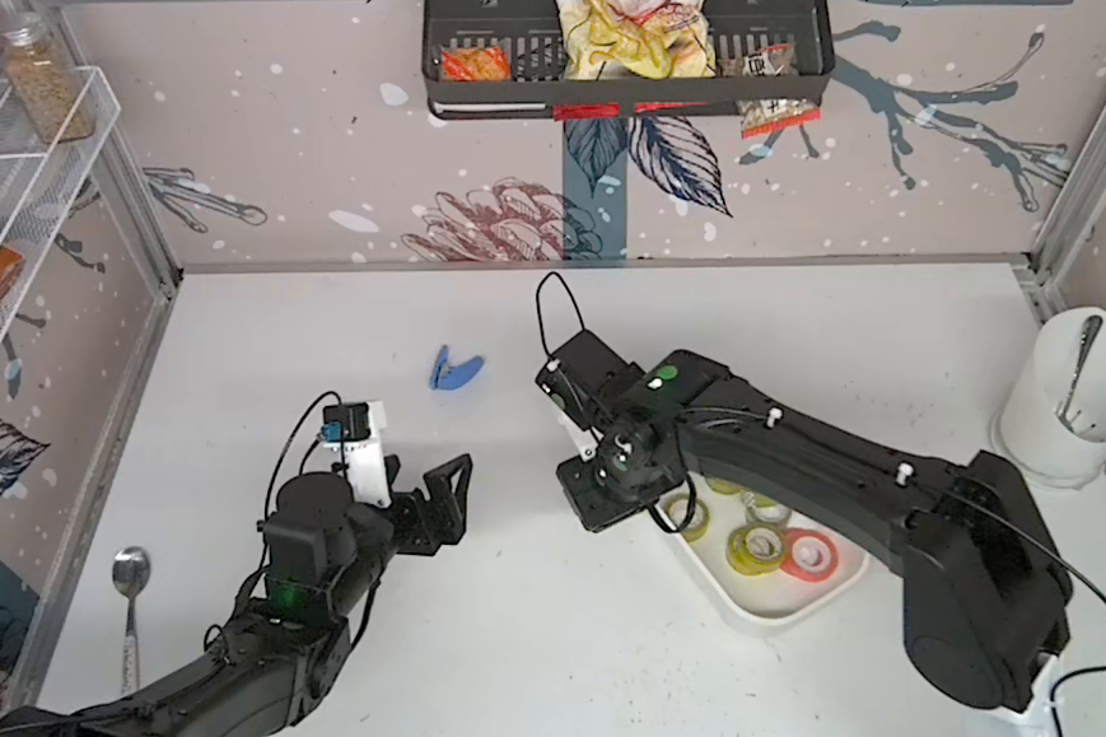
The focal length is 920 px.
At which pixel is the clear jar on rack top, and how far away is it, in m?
(41, 73), 0.854 m
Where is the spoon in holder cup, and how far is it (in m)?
(1074, 419), 1.037 m
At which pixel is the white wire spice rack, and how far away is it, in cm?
(24, 153), 89.6 cm
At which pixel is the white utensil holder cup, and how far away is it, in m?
(1074, 402), 0.978 m
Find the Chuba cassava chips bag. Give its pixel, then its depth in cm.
(629, 12), 87.6 cm
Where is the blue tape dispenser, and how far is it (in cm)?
(448, 378), 108.9 cm
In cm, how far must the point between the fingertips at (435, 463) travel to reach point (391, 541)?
12.2
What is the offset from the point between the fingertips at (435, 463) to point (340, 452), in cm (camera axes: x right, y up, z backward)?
-6.2, 2.6, 12.2
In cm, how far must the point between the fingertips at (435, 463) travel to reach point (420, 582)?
14.5
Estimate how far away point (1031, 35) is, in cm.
105.3
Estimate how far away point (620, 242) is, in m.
1.262
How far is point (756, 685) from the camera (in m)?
0.877
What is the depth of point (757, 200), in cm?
121.7
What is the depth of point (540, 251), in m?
1.263
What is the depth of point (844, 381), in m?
1.102
